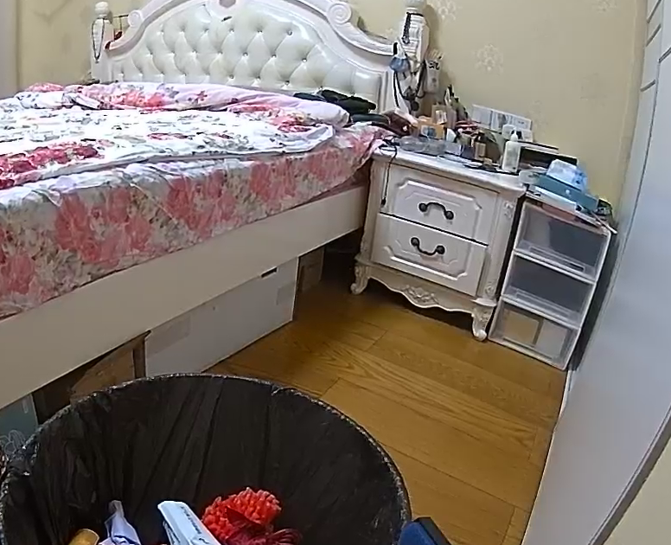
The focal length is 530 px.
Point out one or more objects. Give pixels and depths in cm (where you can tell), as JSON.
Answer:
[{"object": "black-lined trash bin", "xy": [200, 421], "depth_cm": 41.6}, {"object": "floral quilt", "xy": [61, 170], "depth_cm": 84.9}, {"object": "red net", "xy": [243, 516]}, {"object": "white nightstand", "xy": [446, 231], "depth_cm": 181.3}]

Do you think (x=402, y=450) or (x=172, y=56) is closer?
(x=402, y=450)

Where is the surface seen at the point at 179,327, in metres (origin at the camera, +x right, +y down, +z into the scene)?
(-0.378, 0.131, 1.254)

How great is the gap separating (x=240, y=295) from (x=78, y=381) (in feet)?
1.851

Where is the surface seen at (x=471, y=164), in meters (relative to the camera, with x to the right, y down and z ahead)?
(0.490, -0.388, 1.828)

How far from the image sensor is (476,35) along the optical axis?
6.526 feet

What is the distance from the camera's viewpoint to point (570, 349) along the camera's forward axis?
68.92 inches

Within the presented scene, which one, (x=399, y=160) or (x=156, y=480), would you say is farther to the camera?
(x=399, y=160)

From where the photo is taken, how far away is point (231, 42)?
2.358m

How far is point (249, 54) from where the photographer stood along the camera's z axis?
2334 mm

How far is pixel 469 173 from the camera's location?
1720mm

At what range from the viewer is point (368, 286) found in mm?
2113

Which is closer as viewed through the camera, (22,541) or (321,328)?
(22,541)

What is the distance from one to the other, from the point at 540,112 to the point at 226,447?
1.969 m

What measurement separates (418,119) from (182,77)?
1.241 m

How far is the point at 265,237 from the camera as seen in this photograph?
1.429 metres

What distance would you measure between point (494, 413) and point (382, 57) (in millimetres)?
1458

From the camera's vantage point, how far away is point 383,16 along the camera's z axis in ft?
6.936
